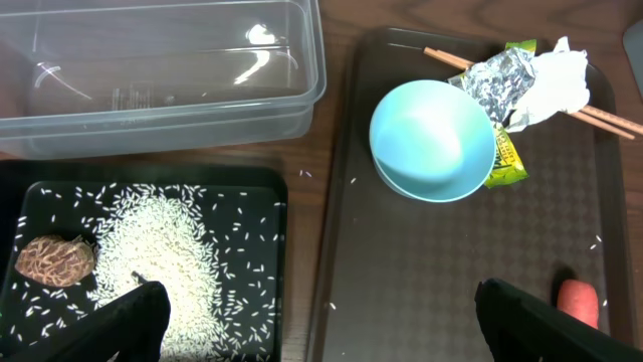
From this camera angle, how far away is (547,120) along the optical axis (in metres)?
0.366

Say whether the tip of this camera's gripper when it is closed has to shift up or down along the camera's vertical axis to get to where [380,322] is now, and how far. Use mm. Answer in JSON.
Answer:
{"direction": "down", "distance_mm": 97}

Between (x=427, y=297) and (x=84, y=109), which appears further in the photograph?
(x=84, y=109)

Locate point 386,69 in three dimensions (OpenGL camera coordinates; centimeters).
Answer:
(7.1, 12.8, -37.2)

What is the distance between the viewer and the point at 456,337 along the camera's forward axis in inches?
11.95

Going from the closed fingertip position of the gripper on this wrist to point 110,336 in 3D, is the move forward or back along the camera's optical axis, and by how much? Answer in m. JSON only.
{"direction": "back", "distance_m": 0.026}

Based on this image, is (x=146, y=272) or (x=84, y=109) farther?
(x=84, y=109)

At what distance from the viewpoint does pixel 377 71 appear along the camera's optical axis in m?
0.371

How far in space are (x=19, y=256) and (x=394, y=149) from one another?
1.185 feet

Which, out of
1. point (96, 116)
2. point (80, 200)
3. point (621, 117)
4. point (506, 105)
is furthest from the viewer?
point (621, 117)

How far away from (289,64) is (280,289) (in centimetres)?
24.1

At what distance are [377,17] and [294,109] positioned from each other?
0.688 ft

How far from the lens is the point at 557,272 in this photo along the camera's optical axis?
32.3cm

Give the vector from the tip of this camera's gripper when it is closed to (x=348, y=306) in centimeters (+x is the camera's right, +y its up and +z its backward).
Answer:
(2.3, -8.3, -21.1)

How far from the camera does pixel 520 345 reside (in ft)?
0.257

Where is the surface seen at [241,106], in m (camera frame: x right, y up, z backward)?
(-0.063, 0.057, -0.247)

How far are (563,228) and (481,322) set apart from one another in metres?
0.314

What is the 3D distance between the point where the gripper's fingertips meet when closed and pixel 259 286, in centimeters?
22.9

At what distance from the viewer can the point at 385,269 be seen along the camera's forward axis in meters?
0.316

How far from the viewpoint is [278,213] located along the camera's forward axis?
32.5 cm

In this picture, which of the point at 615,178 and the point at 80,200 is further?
the point at 615,178

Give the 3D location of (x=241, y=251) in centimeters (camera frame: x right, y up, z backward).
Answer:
(-7.9, -6.7, -31.4)

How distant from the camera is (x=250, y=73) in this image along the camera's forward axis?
0.362 m

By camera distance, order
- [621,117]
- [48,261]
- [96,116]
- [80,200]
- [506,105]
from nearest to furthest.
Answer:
[96,116]
[48,261]
[80,200]
[506,105]
[621,117]

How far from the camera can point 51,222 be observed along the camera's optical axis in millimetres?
311

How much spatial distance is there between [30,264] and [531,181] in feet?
1.599

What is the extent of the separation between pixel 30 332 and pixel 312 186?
283 mm
